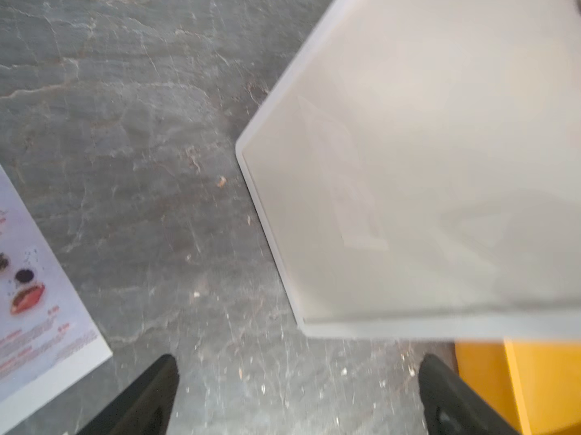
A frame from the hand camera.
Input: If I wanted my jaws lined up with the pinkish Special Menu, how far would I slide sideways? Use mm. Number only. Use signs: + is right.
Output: -183
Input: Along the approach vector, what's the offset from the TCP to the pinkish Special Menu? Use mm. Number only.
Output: 58
